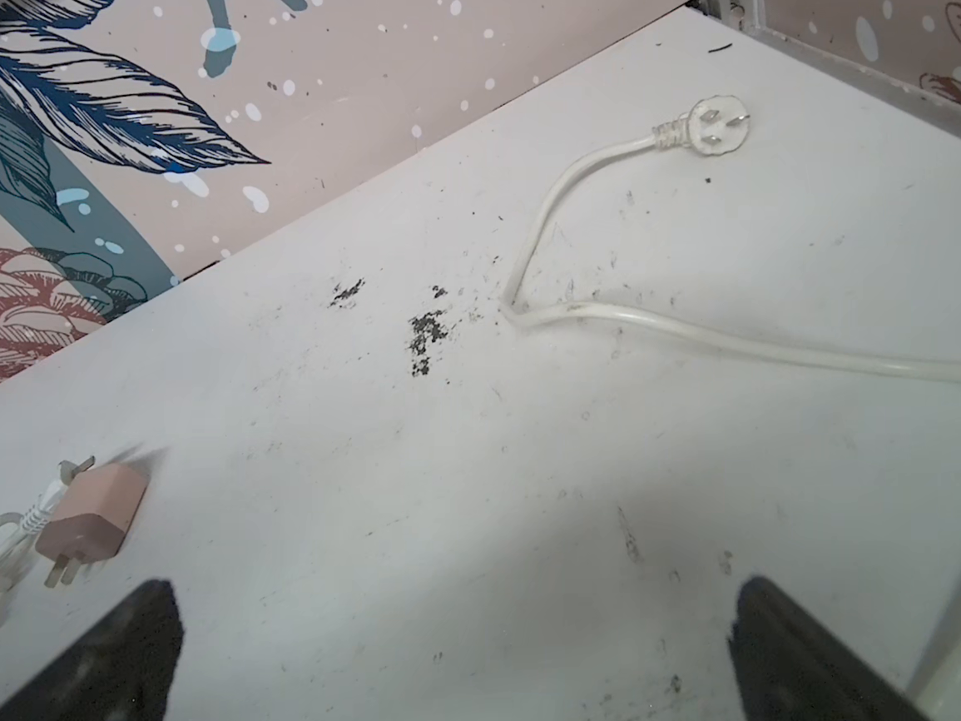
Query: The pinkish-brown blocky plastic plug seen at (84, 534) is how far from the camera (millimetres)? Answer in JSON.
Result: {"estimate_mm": 309}
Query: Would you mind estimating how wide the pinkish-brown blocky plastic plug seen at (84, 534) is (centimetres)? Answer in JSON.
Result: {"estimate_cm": 4.4}
